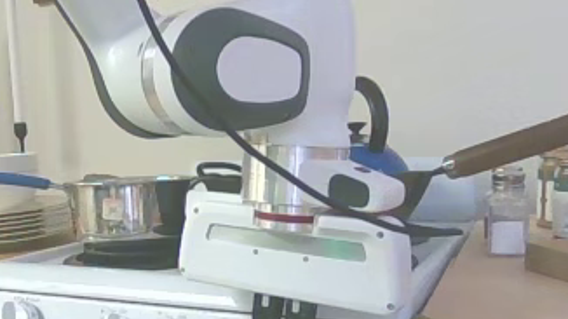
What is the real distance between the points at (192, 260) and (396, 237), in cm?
18.1
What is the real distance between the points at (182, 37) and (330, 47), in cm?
12.2
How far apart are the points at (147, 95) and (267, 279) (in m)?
0.182
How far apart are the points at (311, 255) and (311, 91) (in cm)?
12.8
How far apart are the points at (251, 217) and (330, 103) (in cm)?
11.3
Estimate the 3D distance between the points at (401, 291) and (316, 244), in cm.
7.4
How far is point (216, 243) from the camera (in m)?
0.593
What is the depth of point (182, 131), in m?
0.512
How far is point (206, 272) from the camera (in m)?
0.601
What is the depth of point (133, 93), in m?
0.524
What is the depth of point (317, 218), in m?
0.531
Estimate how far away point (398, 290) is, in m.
0.511
